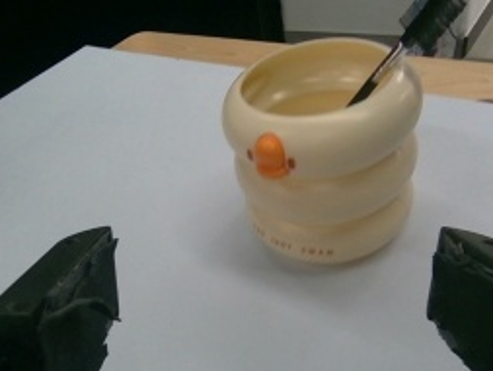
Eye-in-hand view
1. Tell me the width of the cream ringed pot in the real world.
3.6 inches
